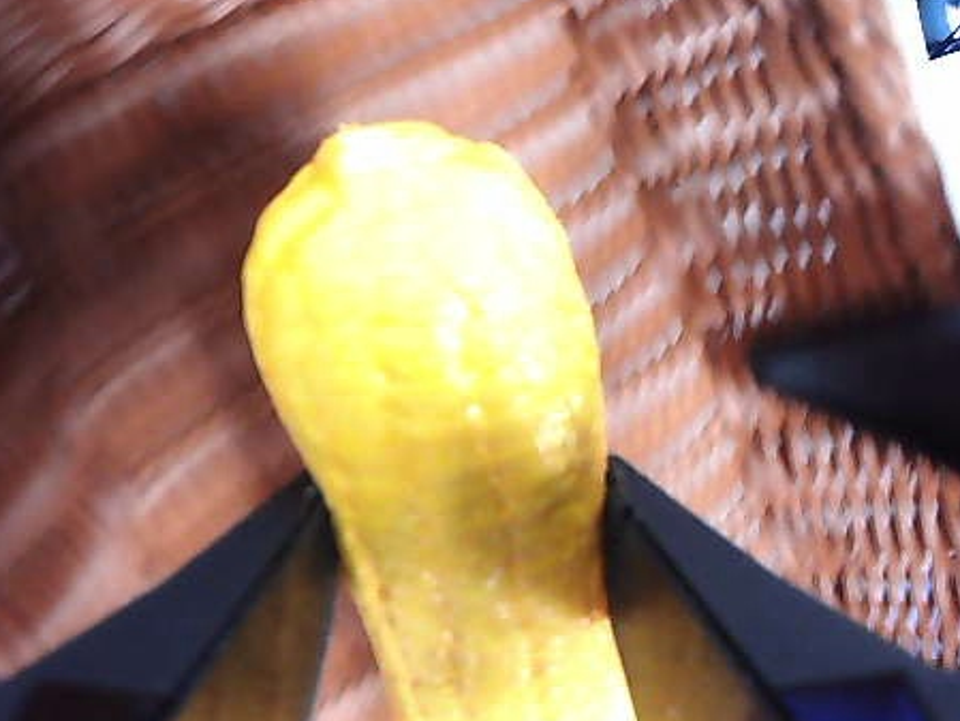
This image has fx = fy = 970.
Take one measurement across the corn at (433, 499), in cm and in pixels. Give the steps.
Physical size ≈ 4.6 cm
Edges: (337, 537), (605, 434)
Size in the image = √((605 - 337)² + (537 - 434)²) = 287 px
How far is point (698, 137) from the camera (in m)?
0.21
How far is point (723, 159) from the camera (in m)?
0.21
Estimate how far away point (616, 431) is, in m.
0.23
